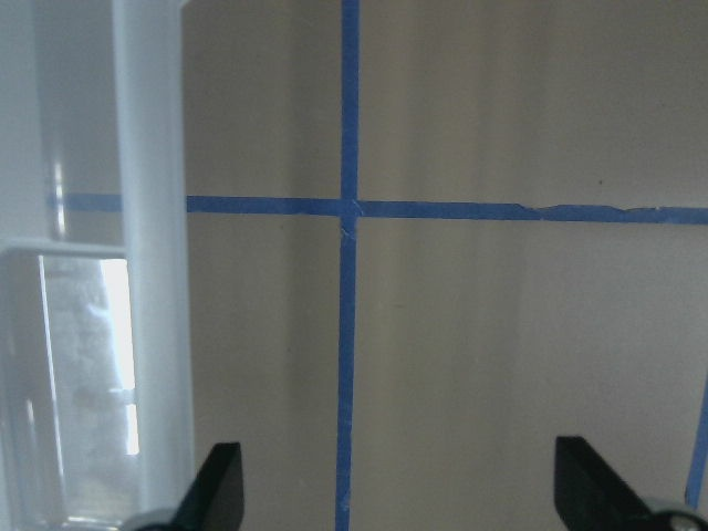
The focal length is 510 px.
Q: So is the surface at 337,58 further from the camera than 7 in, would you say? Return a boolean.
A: true
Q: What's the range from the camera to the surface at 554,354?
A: roughly 0.328 m
